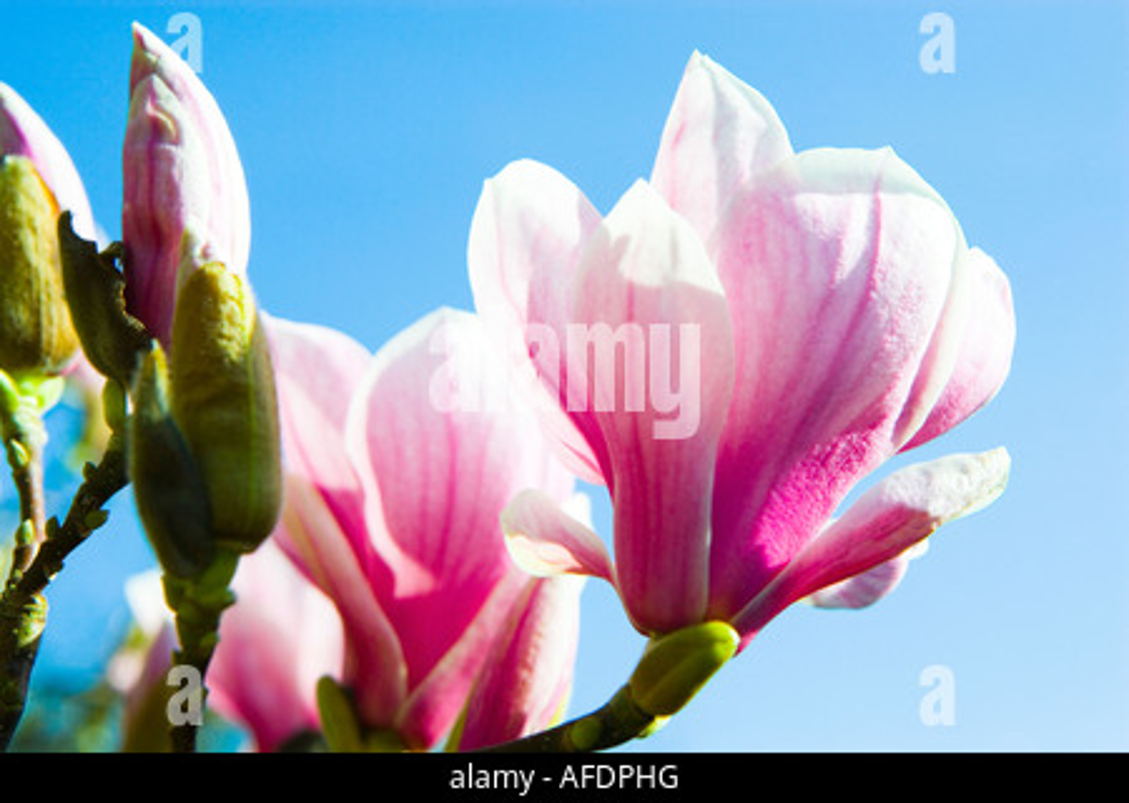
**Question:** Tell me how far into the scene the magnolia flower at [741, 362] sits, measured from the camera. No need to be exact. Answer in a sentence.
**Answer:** The distance from the camera to the magnolia flower at [741, 362] is 27 cm.

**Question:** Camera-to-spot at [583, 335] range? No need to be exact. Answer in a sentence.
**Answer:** The camera depth at the spot at [583, 335] is 27 cm.

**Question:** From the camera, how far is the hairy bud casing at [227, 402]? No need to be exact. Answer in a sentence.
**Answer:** The z-distance from the camera to the hairy bud casing at [227, 402] is 25 cm.

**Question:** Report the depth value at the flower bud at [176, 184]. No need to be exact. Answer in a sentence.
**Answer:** Judging by eye, the flower bud at [176, 184] is 28 cm from the camera.

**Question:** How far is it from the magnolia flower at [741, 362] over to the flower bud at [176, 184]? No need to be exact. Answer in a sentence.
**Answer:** distance from the magnolia flower at [741, 362] to the flower bud at [176, 184] is roughly 8 cm

